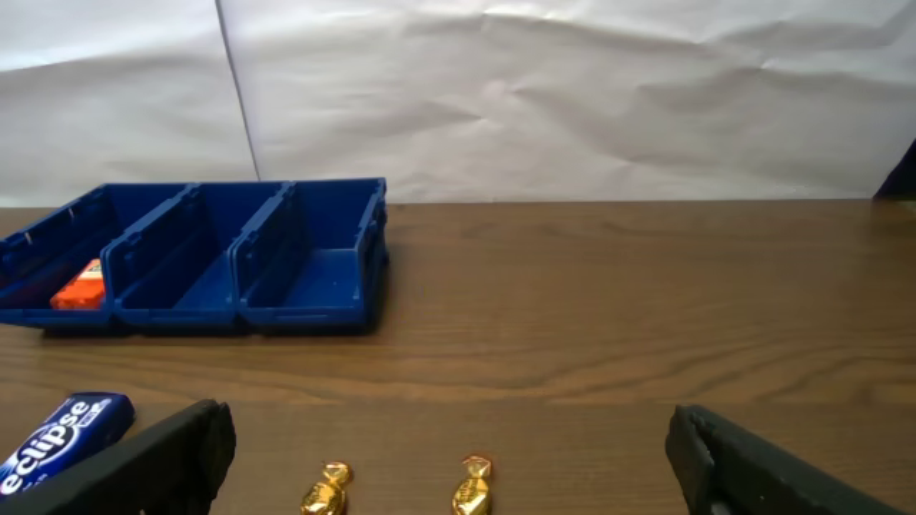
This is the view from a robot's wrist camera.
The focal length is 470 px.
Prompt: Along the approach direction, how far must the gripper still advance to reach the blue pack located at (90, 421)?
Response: 126mm

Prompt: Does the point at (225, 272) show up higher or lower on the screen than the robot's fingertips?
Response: higher

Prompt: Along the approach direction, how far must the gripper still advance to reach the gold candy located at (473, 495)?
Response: 94mm

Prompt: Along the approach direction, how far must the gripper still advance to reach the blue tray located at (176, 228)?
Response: 320mm

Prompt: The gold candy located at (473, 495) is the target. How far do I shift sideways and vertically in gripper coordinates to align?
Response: 8mm to the right, 163mm down

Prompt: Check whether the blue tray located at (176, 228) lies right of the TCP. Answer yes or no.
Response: no

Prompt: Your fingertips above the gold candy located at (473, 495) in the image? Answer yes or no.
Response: yes

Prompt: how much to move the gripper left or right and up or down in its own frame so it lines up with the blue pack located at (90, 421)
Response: 225mm to the left, 146mm down

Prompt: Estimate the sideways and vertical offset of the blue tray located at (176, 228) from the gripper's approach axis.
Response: 266mm to the left, 105mm down

